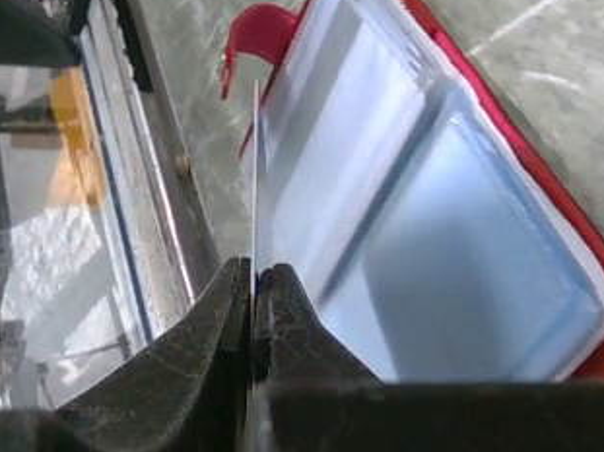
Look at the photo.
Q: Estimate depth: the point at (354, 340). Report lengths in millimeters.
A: approx. 225 millimeters
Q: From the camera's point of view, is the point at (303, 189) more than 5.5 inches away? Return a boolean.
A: true
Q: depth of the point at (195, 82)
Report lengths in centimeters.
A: approx. 34.2 centimeters
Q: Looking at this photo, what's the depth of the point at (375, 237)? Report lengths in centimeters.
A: approx. 21.2 centimeters
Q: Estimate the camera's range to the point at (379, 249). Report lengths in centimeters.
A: approx. 21.1 centimeters
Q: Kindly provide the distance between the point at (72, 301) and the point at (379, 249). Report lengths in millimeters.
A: approx. 410 millimeters
